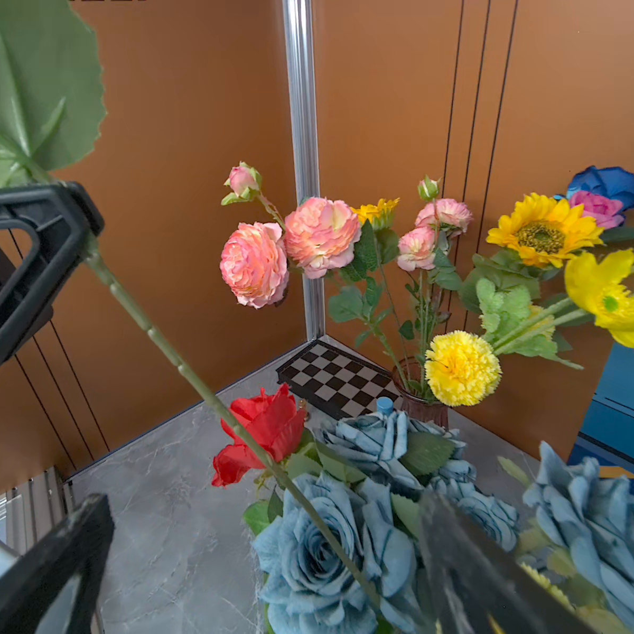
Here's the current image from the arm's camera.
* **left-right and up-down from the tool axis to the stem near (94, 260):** left: 6 cm / up: 5 cm
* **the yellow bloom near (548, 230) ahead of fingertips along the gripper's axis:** 30 cm
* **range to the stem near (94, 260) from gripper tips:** 9 cm
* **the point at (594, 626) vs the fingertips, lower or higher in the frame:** lower
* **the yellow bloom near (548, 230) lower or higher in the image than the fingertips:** higher
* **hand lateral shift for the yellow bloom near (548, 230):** right: 29 cm
